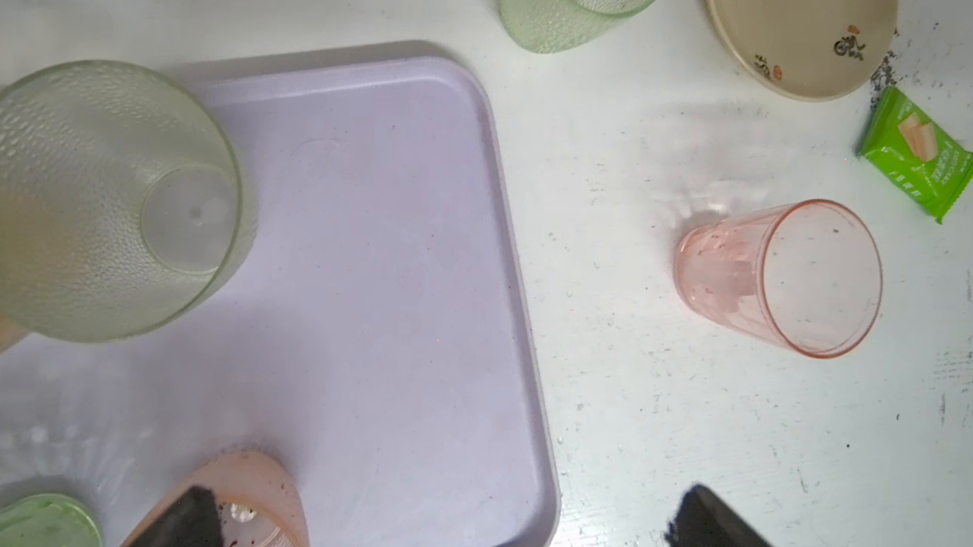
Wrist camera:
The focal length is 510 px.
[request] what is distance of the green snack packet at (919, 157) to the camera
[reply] ~34.6 centimetres
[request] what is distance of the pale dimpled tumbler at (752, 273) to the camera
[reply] ~25.0 centimetres
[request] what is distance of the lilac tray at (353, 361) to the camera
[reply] ~27.5 centimetres
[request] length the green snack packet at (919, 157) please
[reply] ~8.0 centimetres
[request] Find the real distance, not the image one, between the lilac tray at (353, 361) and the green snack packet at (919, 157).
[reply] ~39.3 centimetres
